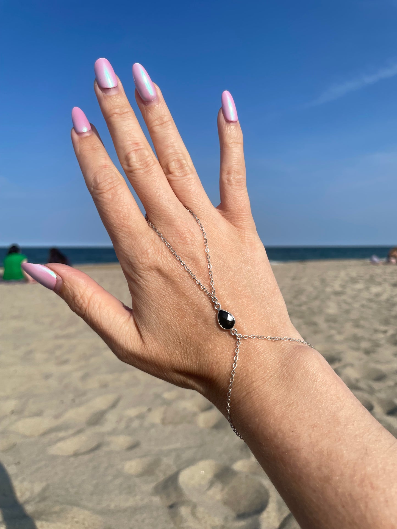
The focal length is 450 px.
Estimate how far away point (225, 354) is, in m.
0.216
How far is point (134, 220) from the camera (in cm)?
23.7
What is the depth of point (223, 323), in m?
0.223
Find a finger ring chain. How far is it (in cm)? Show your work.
Pixel: (222, 312)
Edges: (187, 208), (241, 438)
Size in pixels = √((241 − 187)² + (438 − 208)²) = 236 px
Real size ≈ 11.8 cm
Distance from the camera = focal length × real size ÷ size in pixels = 450 × 11.8 ÷ 236 = 22.5 cm
